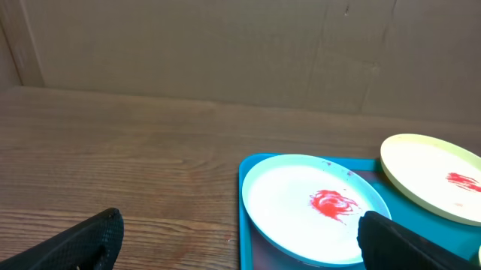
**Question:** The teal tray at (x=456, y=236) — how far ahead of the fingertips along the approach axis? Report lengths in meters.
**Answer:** 0.146 m

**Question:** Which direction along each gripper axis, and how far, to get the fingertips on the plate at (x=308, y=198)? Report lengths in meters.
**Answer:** right by 0.092 m / down by 0.155 m / forward by 0.195 m

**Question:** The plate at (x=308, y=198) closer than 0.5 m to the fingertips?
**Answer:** yes

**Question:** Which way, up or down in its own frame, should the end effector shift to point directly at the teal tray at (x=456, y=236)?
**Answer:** down

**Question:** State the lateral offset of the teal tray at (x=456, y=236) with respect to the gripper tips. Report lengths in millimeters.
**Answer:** right by 269 mm

